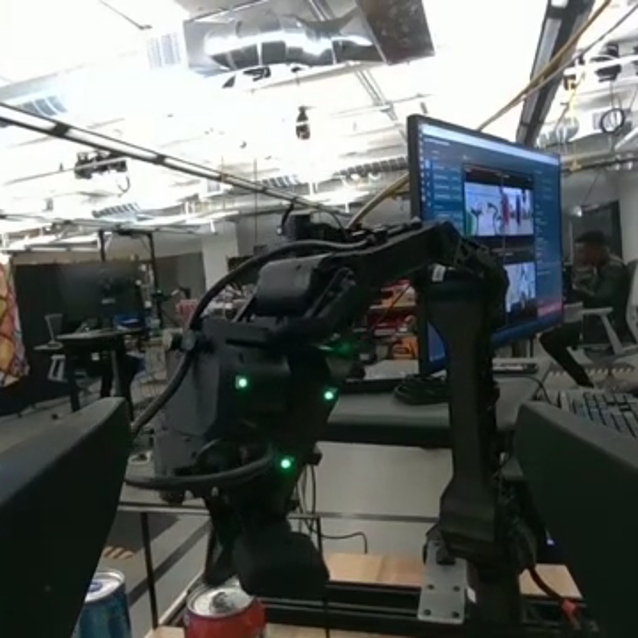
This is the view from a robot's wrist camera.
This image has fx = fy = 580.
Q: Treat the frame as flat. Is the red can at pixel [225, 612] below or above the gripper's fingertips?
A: below
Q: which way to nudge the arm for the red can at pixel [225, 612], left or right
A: left
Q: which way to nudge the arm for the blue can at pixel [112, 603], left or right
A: left
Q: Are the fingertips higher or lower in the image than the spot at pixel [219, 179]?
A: lower
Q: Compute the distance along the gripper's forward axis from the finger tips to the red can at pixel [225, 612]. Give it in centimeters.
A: approximately 23.5 centimeters
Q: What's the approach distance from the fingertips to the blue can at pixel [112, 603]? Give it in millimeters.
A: approximately 258 millimeters
